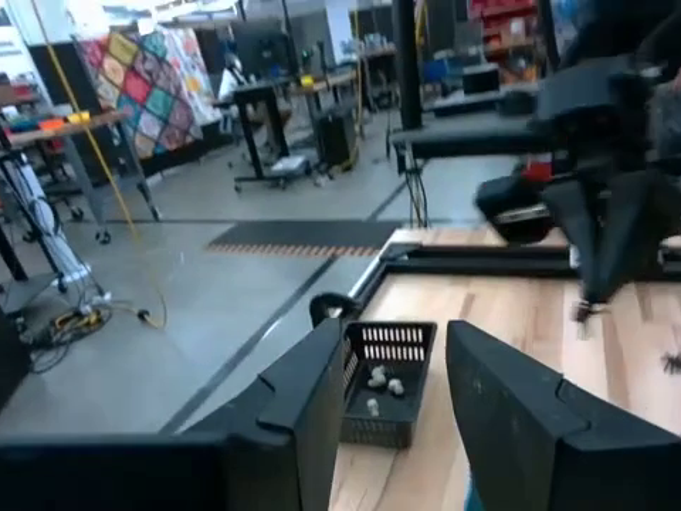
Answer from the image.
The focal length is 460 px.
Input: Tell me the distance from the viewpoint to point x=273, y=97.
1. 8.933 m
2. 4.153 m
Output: 2
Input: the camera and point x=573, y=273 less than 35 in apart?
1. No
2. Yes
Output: 2
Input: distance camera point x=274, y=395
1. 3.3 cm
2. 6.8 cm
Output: 2
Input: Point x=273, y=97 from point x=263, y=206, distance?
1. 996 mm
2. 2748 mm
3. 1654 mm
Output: 1
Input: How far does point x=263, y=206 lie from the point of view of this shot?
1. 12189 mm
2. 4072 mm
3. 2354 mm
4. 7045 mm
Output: 2
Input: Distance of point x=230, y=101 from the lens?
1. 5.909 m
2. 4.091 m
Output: 2
